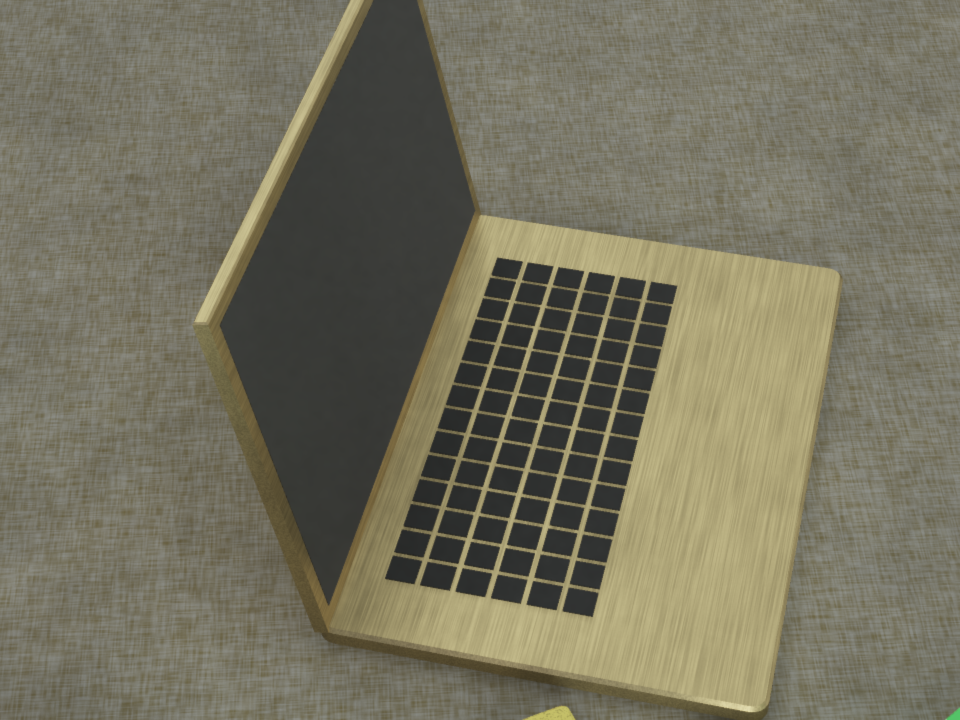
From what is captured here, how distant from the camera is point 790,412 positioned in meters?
1.243

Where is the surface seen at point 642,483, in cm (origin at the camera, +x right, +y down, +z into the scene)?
(8.9, 6.8, 120.3)

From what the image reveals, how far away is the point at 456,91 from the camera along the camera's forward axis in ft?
4.857

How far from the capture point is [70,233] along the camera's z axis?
1373mm

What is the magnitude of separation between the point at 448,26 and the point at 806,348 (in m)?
0.400

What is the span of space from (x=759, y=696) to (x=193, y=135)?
0.572 metres

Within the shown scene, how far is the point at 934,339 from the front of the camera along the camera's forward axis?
4.282 ft

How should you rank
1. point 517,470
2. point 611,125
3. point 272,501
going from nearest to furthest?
1. point 272,501
2. point 517,470
3. point 611,125

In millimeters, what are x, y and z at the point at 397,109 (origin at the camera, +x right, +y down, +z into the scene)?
(-46, -140, 1228)

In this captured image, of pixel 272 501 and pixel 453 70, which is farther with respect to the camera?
pixel 453 70

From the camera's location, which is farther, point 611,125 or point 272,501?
point 611,125

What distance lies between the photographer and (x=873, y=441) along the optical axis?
124.4 cm

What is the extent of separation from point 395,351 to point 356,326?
2.37 inches

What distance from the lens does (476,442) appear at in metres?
1.224

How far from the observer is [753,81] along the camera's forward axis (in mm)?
1490

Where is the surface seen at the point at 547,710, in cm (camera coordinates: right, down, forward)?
(3.3, 17.2, 107.8)

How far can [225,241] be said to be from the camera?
136.7 cm

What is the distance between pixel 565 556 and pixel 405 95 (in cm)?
27.9

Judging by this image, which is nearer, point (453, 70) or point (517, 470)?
point (517, 470)

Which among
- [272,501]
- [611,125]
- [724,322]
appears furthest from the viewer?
[611,125]

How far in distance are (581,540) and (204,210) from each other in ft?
1.209

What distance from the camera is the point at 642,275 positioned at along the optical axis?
1.328 m

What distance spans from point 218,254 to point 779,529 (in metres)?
0.401
